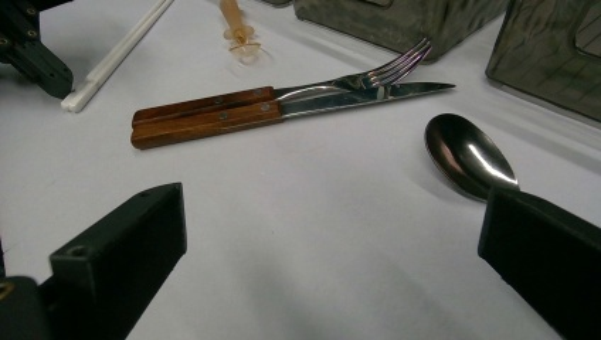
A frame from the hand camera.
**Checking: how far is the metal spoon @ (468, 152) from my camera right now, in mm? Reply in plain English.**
The metal spoon @ (468, 152) is at a depth of 139 mm.

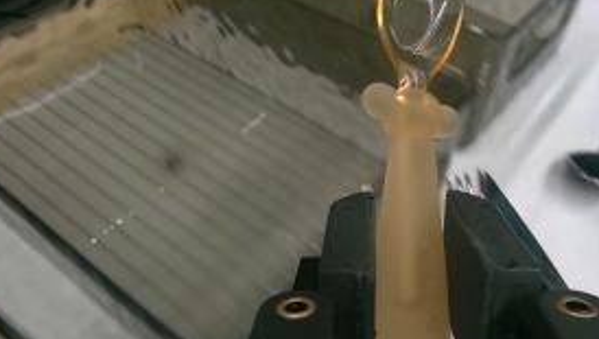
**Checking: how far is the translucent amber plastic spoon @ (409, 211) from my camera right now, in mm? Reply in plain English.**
The translucent amber plastic spoon @ (409, 211) is at a depth of 97 mm.

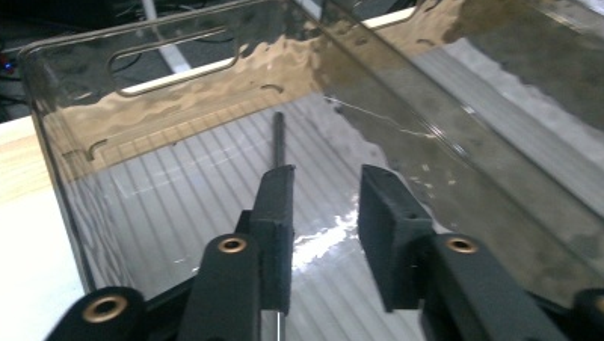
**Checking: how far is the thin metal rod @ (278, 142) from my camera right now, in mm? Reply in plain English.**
The thin metal rod @ (278, 142) is at a depth of 238 mm.

